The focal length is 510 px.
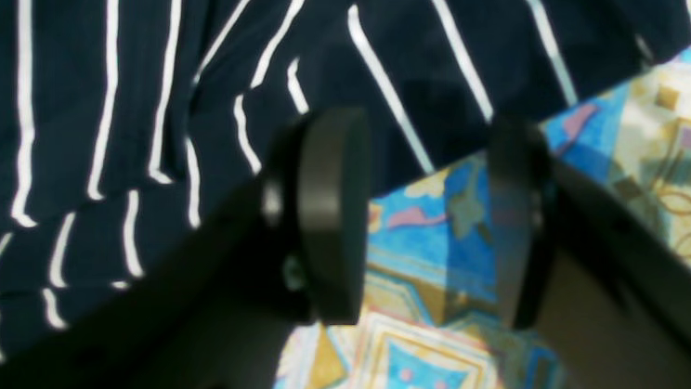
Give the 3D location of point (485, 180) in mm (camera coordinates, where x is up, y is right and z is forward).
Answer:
(5, 49, 172)

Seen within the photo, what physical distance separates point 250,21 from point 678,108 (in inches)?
6.18

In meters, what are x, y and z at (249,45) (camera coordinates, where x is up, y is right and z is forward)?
(0.056, -0.035, 0.197)

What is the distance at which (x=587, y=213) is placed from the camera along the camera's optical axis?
0.250ft

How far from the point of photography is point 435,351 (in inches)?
6.85

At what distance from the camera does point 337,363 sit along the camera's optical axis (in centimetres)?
18.2

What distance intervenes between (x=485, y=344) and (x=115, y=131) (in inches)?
6.24

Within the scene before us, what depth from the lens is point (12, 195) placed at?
0.719ft

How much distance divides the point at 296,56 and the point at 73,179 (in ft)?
0.325

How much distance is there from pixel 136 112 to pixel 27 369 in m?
0.160

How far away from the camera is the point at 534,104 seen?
6.49 inches

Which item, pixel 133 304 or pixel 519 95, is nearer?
pixel 133 304

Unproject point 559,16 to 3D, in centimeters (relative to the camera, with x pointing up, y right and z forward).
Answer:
(6.1, 7.3, 16.2)

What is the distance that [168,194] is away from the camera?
201 millimetres

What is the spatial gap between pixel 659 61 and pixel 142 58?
7.46 inches

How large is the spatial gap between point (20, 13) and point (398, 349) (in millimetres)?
198

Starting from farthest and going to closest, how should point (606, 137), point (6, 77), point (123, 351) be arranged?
point (6, 77) > point (606, 137) > point (123, 351)

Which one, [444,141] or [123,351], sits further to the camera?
[444,141]

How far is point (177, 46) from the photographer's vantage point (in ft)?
0.665

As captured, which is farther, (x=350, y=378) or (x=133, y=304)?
(x=350, y=378)

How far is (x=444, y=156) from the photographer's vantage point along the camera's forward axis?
0.571ft

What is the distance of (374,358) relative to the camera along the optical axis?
0.179 m

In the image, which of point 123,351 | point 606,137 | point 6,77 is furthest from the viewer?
point 6,77
